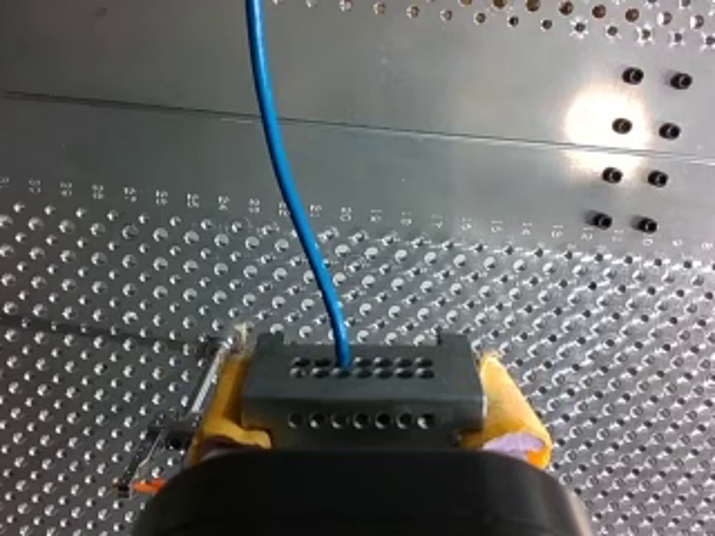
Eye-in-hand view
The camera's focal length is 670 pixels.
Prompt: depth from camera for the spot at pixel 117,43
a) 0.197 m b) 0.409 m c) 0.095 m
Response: b)

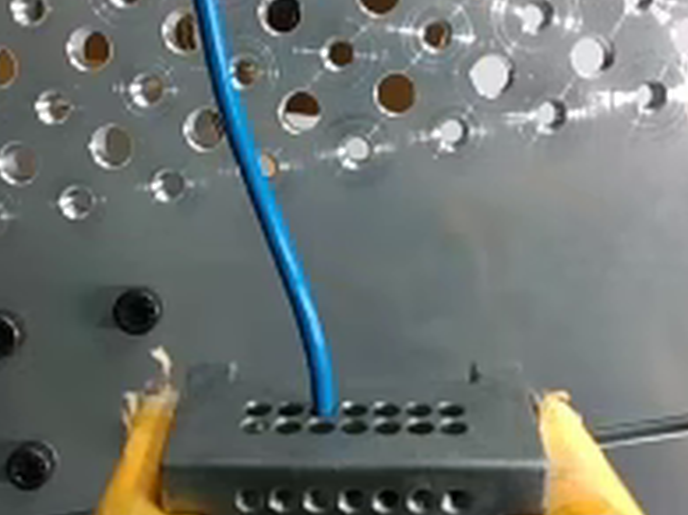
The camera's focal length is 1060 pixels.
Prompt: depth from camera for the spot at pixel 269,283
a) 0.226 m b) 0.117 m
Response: a)

